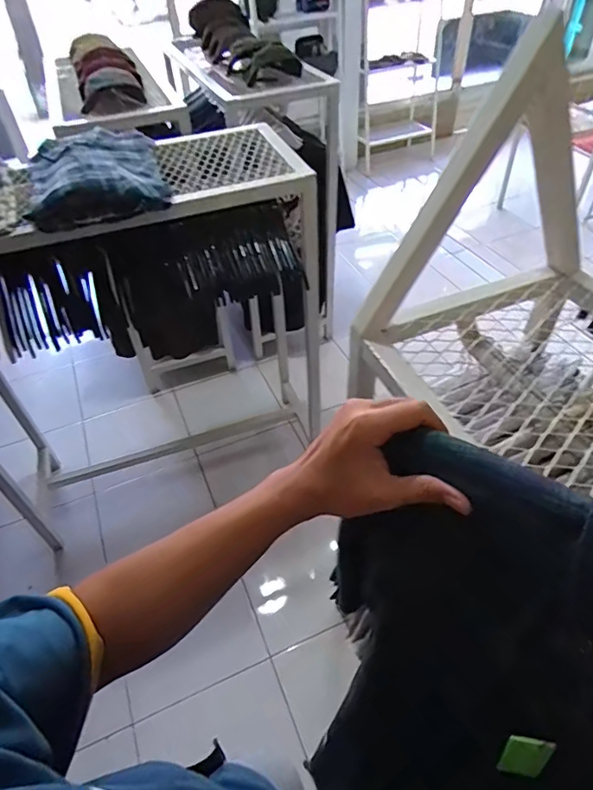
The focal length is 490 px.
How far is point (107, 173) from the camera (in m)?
1.014
